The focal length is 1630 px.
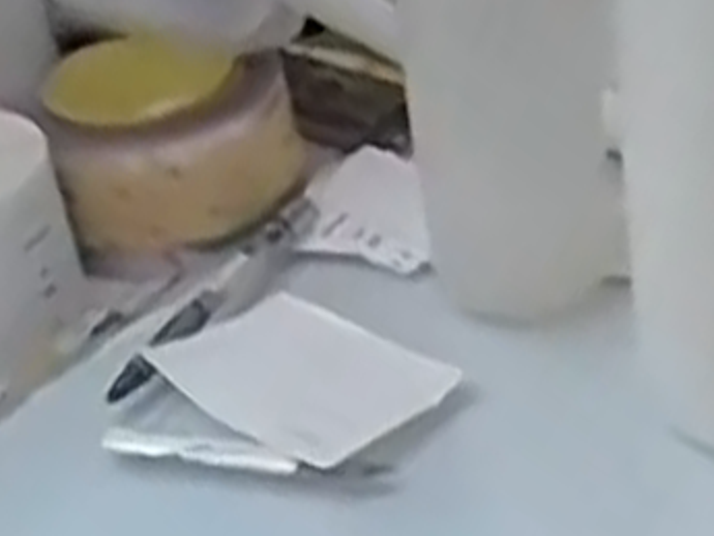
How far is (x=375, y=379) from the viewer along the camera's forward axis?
1.915 ft

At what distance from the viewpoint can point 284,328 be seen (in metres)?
0.62

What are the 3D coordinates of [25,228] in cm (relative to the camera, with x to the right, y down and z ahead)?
(-12.6, -1.5, 63.7)

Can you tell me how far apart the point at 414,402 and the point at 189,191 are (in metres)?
0.17

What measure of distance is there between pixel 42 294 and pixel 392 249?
0.453 ft

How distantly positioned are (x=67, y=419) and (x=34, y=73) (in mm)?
233

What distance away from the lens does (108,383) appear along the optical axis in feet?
1.97

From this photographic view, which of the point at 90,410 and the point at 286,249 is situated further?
the point at 286,249

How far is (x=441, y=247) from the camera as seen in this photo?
631mm

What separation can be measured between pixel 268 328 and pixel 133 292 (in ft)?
0.29

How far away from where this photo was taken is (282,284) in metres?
0.66

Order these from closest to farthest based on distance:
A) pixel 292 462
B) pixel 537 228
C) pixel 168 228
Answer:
pixel 292 462 < pixel 537 228 < pixel 168 228

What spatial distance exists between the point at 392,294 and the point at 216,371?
8.1 centimetres

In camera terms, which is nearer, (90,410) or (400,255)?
(90,410)

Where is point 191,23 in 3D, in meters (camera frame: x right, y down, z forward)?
(-0.066, -0.098, 0.665)

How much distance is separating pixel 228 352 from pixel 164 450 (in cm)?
5.5

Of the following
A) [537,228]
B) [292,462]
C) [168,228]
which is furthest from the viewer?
[168,228]

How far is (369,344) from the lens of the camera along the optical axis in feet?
2.00

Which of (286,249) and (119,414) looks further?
(286,249)

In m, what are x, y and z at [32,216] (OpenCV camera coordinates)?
(-0.124, -0.020, 0.637)

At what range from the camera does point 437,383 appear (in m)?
0.57

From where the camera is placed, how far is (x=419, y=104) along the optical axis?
1.999ft

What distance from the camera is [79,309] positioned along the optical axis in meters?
0.68
